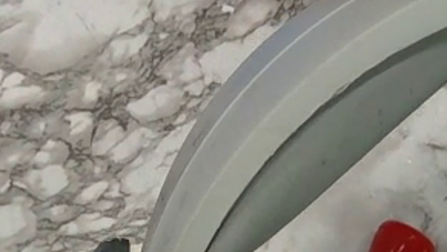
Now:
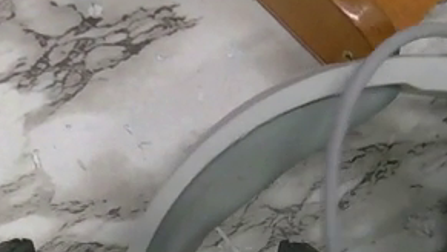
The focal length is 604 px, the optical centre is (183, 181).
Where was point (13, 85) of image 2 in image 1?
[268, 24]
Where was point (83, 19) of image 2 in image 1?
out of view
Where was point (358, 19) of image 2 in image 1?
out of view
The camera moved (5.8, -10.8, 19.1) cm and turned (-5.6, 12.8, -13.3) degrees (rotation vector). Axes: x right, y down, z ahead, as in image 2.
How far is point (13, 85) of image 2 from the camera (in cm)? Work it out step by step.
In image 1: (268, 24)
Lens distortion: small
With the camera's turn undone = (268, 24) rotated by (5.6, -12.8, 13.3) degrees = (175, -29)
Shift in x = 175 - 13 = 162 px
Pixels from centre = 175 - 183 = -8 px
Depth = (focal length * move right - pixels from centre * move ahead) / shift = (604 * 5.8 - (-8) * 19.1) / 162 = (3503.2 - (-152.8)) / 162 = 3656 / 162 = 22.6 cm
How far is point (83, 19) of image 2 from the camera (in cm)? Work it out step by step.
In image 1: out of view, so can't triangulate
Estimated depth: about 22.5 cm
